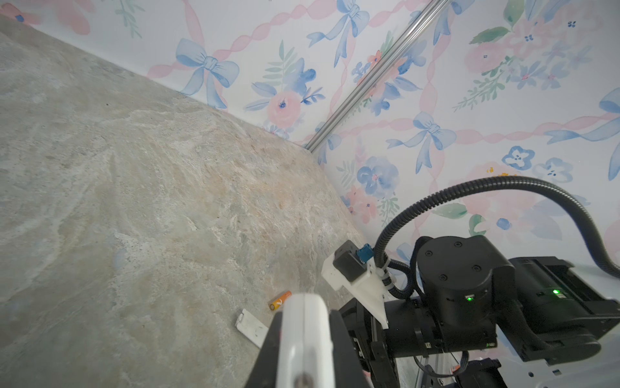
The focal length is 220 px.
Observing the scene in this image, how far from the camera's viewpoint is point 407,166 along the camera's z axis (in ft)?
2.434

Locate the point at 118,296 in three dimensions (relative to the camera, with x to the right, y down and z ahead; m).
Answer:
(-0.171, 0.083, 0.199)

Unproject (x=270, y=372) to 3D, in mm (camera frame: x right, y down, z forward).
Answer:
(-10, 49, 65)

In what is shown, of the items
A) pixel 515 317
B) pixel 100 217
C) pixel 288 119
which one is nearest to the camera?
pixel 515 317

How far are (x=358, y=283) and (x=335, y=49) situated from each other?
0.654 metres

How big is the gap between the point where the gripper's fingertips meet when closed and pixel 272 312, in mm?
233

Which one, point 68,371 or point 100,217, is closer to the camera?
point 68,371

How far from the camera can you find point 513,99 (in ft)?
1.951

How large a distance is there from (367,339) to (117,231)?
0.295 metres

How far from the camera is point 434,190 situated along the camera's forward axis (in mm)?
691

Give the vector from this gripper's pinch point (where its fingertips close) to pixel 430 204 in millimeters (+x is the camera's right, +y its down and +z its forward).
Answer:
(108, -47, 91)

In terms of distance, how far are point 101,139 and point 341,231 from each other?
535mm

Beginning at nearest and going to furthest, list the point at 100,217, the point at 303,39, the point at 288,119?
the point at 100,217, the point at 303,39, the point at 288,119

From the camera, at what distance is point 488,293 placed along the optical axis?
0.186m

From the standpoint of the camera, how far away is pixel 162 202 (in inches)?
11.28

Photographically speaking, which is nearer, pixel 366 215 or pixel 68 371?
pixel 68 371

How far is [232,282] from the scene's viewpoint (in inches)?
11.32

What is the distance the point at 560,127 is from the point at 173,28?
2.994ft

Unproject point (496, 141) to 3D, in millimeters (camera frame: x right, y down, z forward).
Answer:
(540, -152, 610)

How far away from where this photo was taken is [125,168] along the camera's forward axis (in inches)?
10.98

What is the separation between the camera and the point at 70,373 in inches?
6.06

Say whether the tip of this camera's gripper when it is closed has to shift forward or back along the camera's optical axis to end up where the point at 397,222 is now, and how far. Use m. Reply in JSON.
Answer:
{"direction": "forward", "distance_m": 0.113}

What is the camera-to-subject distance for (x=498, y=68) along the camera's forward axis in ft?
2.023

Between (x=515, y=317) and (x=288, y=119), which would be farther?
(x=288, y=119)

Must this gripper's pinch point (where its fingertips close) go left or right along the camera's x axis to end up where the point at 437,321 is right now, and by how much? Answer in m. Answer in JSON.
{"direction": "right", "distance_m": 0.142}

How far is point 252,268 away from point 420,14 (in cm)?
89.3

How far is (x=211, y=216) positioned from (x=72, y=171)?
155mm
